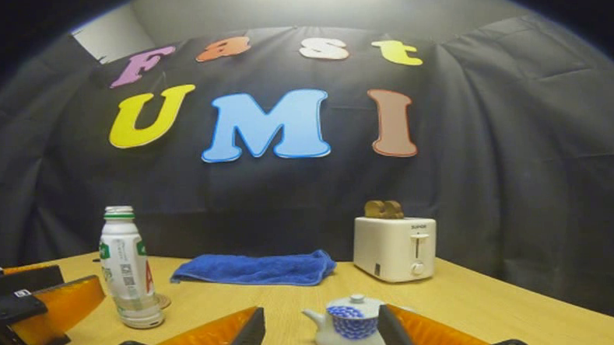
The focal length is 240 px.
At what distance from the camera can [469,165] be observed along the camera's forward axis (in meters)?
0.64

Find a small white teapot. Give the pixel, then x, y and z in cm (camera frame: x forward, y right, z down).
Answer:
[349,327], at (16.4, 4.0, 15.3)

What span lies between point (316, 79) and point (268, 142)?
0.31m

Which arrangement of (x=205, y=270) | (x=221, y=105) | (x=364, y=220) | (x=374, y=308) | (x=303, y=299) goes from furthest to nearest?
(x=221, y=105)
(x=364, y=220)
(x=205, y=270)
(x=303, y=299)
(x=374, y=308)

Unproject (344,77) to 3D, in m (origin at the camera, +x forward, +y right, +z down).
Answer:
(0.749, 0.126, -0.395)

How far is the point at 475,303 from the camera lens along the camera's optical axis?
25.9 cm

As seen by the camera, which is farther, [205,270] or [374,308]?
[205,270]

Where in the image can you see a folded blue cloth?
[254, 269]

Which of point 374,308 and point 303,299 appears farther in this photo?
point 303,299

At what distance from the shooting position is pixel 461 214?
24.45 inches

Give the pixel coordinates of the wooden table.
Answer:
(506,308)

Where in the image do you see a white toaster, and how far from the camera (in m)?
(395, 248), 0.432 m

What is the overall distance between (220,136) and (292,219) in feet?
1.21

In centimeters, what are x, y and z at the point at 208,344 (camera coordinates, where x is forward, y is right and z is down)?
(7.2, -4.7, 8.5)

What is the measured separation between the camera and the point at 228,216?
655mm

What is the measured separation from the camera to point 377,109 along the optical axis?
0.72 metres

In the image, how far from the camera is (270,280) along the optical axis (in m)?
0.43

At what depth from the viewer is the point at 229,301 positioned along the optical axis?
0.32 meters

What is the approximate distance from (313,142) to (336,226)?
0.940 feet

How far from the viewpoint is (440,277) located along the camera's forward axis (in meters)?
0.43

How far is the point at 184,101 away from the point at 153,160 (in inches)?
10.28

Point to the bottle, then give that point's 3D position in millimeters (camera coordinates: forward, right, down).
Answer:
(127, 269), at (177, -199, 101)
